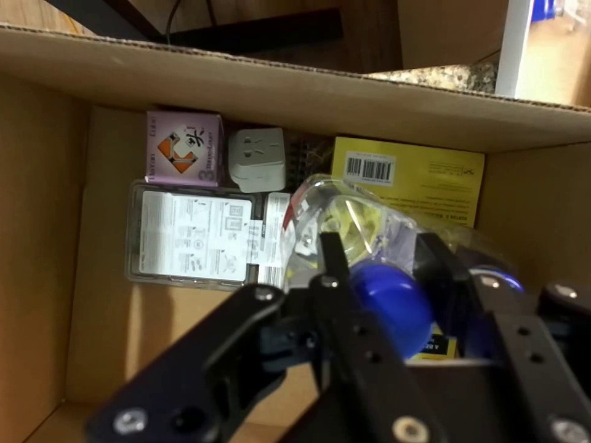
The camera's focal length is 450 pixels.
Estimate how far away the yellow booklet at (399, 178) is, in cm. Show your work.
True size ≈ 13.8 cm
Opposite edges: (332, 168), (479, 190)
Apparent size = √((479 - 332)² + (190 - 168)²) = 149 px
Depth = focal length · true size / apparent size = 450 · 13.8 / 149 = 41.7 cm
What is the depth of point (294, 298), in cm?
12.7
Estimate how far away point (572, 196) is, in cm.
28.6
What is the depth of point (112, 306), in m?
0.46
